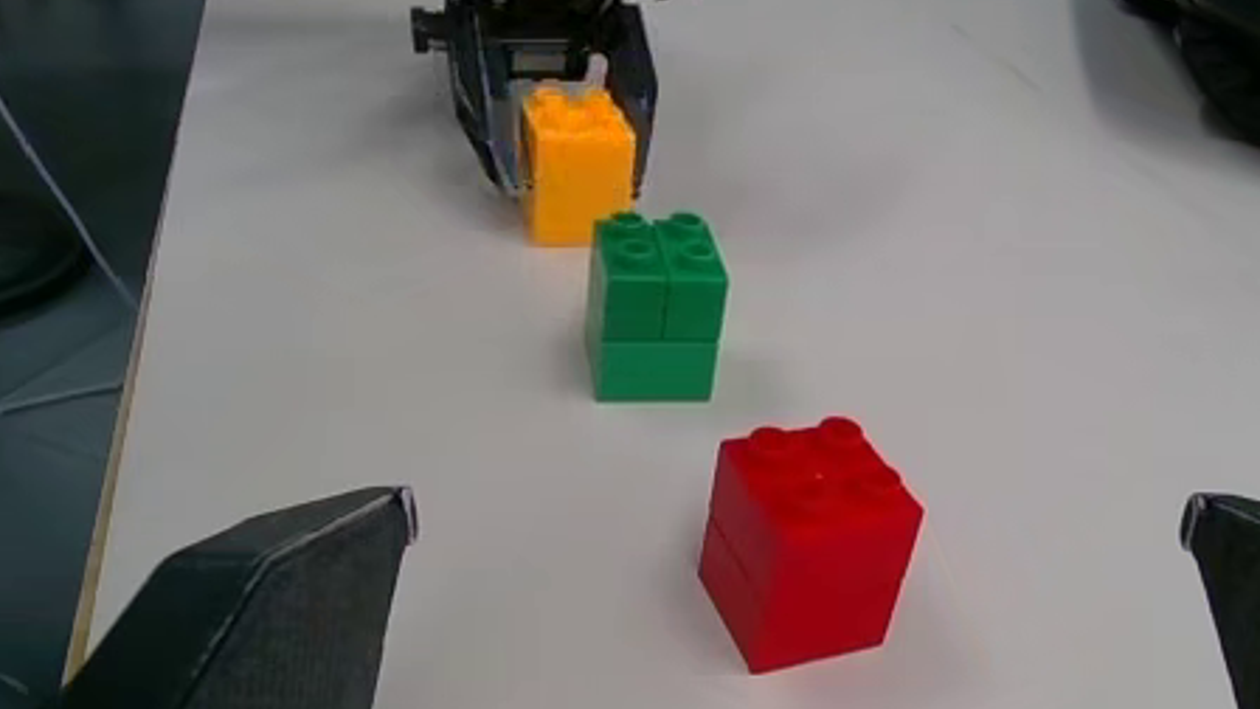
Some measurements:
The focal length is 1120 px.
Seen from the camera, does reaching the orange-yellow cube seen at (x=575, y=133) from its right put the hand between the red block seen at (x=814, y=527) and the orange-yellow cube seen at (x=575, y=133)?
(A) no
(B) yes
(B)
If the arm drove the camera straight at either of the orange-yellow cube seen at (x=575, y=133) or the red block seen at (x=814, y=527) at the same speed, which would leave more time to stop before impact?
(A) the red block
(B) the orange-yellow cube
(B)
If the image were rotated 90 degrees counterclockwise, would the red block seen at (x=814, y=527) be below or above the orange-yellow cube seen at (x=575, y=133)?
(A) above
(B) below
(A)
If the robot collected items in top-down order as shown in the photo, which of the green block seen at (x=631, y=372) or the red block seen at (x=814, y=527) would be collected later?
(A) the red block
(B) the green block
(A)
